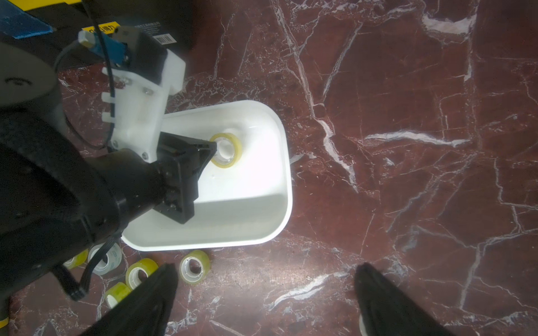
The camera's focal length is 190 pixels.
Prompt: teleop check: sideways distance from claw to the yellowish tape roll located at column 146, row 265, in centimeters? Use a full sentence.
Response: I need to move sideways to line up with the yellowish tape roll located at column 146, row 265, and the move is 19.2 cm left.

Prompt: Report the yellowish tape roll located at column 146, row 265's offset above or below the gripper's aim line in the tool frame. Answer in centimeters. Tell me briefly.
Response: Move the gripper 18.5 cm down.

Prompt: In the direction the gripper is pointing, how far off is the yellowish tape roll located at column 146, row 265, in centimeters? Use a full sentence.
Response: Along where the gripper points, the separation between its tips and the yellowish tape roll located at column 146, row 265 is 14.2 cm.

